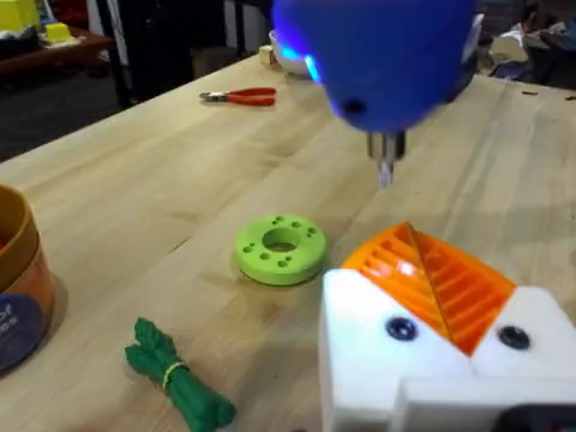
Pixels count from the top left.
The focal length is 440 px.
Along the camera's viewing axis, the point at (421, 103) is 11 cm out.
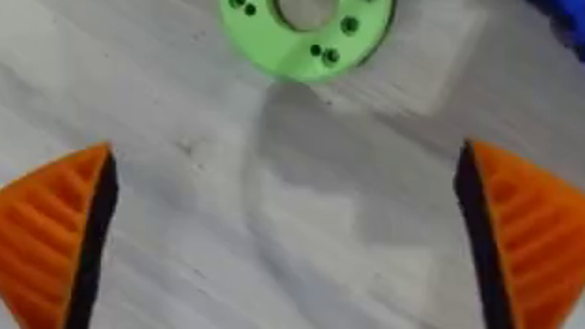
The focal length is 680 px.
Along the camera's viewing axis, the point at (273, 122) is 39 cm out.
